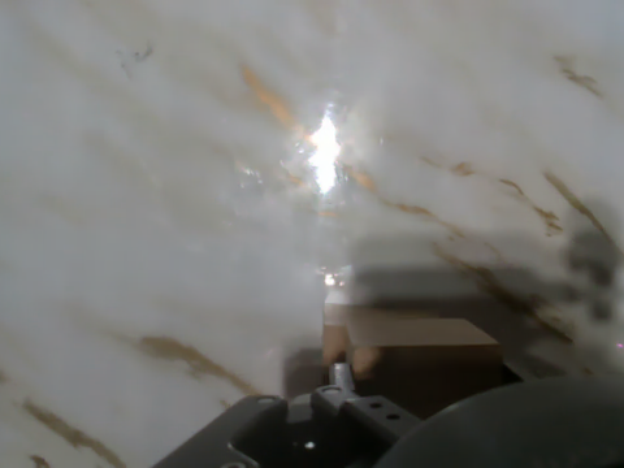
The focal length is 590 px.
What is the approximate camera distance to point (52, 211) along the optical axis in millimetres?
325

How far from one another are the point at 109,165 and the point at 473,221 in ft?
0.66

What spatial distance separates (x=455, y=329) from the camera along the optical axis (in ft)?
0.67

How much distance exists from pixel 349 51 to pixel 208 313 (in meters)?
0.16

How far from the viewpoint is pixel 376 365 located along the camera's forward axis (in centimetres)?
18.2

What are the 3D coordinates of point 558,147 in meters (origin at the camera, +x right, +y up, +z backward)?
(0.131, 0.046, -0.312)

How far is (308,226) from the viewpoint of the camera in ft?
1.05

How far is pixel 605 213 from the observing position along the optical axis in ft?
1.03

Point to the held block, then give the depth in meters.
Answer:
(415, 354), 0.182 meters

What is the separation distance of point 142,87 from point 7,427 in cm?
20.2

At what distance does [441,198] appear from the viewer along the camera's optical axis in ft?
1.04

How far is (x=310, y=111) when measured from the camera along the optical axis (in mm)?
317

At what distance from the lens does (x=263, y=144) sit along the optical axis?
12.55 inches

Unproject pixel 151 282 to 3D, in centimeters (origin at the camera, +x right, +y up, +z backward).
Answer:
(-8.8, -2.7, -32.4)

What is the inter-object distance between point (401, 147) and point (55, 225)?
193mm
